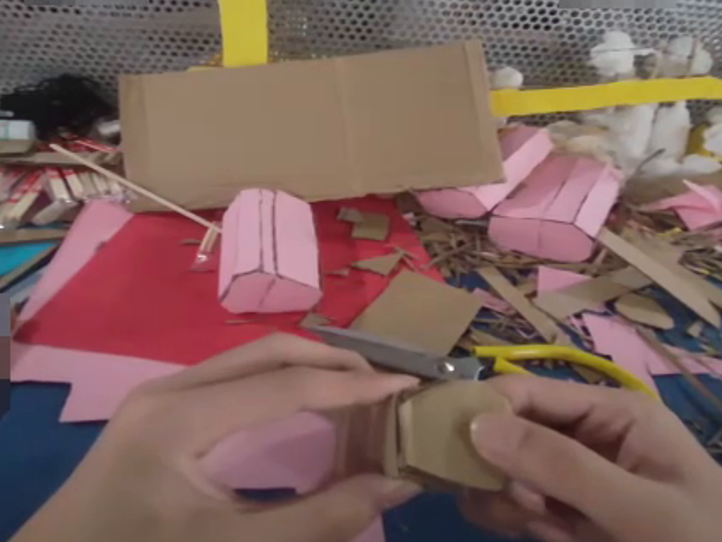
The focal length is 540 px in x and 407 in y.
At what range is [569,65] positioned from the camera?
0.503 m

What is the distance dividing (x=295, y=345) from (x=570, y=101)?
43.8cm

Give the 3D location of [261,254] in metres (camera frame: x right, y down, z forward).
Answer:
(-0.064, -0.015, 0.351)

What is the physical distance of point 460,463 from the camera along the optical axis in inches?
8.06

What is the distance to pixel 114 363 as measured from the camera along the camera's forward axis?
33.4 centimetres

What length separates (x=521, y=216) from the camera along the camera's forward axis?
0.424 metres

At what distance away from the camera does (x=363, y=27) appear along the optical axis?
1.524ft

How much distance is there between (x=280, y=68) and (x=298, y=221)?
0.182m

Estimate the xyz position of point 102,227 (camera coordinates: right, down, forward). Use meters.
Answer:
(-0.204, -0.047, 0.426)

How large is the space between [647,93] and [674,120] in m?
0.061

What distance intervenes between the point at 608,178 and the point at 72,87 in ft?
1.771

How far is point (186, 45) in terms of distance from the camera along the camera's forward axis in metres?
0.507

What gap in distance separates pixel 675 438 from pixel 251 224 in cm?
27.2

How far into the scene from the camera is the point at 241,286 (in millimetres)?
350

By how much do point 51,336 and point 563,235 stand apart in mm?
361

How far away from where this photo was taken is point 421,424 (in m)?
0.209

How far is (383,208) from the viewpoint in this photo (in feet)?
1.586

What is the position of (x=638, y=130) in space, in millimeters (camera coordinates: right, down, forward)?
(289, -191, 533)
